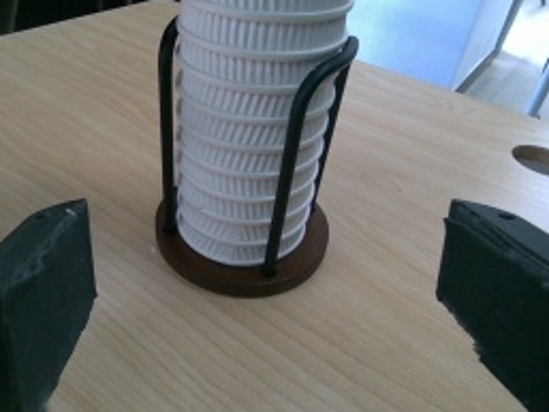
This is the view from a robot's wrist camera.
the surface at <421, 159> camera range: 39.1 centimeters
the surface at <116, 186> camera range: 31.7 centimeters
the surface at <20, 246> camera range: 7.1 centimeters
the surface at <58, 408> camera range: 19.4 centimeters
the surface at <494, 319> camera range: 8.2 centimeters
the surface at <302, 37> camera range: 18.3 centimeters
camera-to-surface at <169, 257> distance: 26.0 centimeters
d(the surface at <116, 186>, the surface at <494, 319>): 27.9 centimeters
